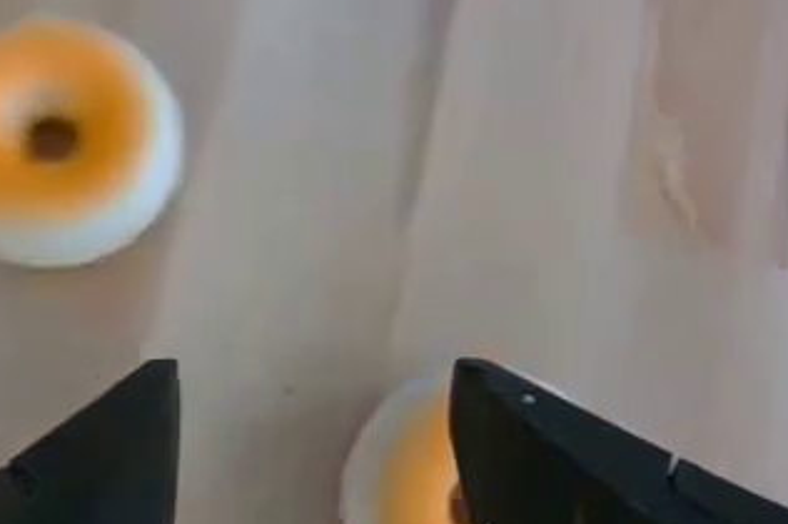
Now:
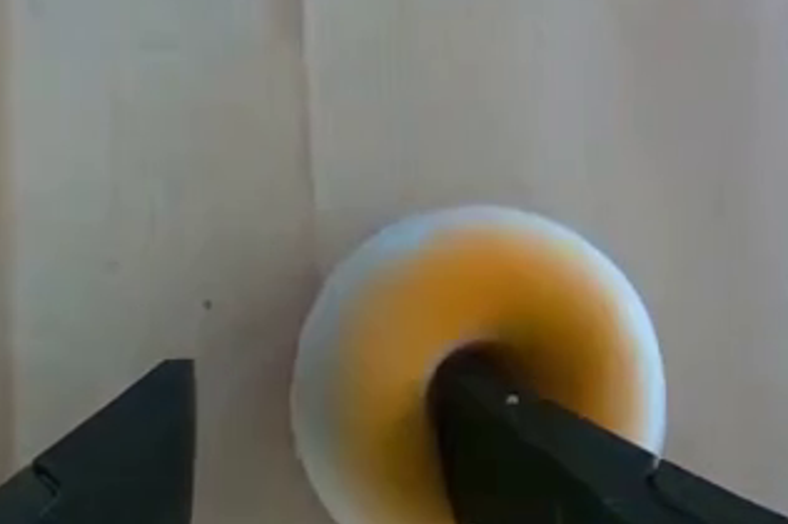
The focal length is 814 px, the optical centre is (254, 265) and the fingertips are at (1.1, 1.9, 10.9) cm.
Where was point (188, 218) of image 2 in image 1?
[293, 324]
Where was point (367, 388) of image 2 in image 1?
[410, 487]
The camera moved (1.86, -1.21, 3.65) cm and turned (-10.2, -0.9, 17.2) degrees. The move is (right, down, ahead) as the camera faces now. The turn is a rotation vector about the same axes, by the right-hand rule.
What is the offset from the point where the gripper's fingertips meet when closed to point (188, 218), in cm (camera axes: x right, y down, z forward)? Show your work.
Match in image 1: (293, 324)
Lens distortion: small
Without the rotation = (293, 324) rotated by (10.2, 0.9, -17.2) degrees = (300, 165)
Parallax in x = 300 - 188 = 112 px
Pixels from centre = 300 - 254 = 46 px
Depth = (focal length * move right - pixels from centre * move ahead) / parallax = (814 * 1.86 - 46 * 3.65) / 112 = (1514.04 - 167.9) / 112 = 1346.14 / 112 = 12.0 cm
Right of the camera = (x - centre x) * depth / focal length = (188 - 254) * 12.0 / 814 = -1.0 cm
Down from the camera = (y - centre y) * depth / focal length = (218 - 265) * 12.0 / 814 = -0.7 cm
From the fingertips = (right, down, depth) - fingertips = (-1.0, -0.7, 12.0) - (1.1, 1.9, 10.9) = (-2.1, -2.6, 1.1) cm
Between the fingers? no
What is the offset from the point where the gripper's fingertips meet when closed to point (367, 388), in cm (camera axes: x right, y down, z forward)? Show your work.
Match in image 1: (410, 487)
Lens distortion: small
Without the rotation = (410, 487) rotated by (10.2, 0.9, -17.2) degrees = (455, 284)
Parallax in y = 284 - 388 = -104 px
Pixels from centre = 284 - 265 = 19 px
Depth = (focal length * move down - pixels from centre * move ahead) / parallax = (814 * (-1.21) - 19 * 3.65) / (-104) = (-984.94 - 69.35) / (-104) = -1054.29 / (-104) = 10.1 cm
Right of the camera = (x - centre x) * depth / focal length = (367 - 254) * 10.1 / 814 = 1.4 cm
Down from the camera = (y - centre y) * depth / focal length = (388 - 265) * 10.1 / 814 = 1.5 cm
From the fingertips = (right, down, depth) - fingertips = (1.4, 1.5, 10.1) - (1.1, 1.9, 10.9) = (0.3, -0.4, -0.8) cm
Between the fingers? yes
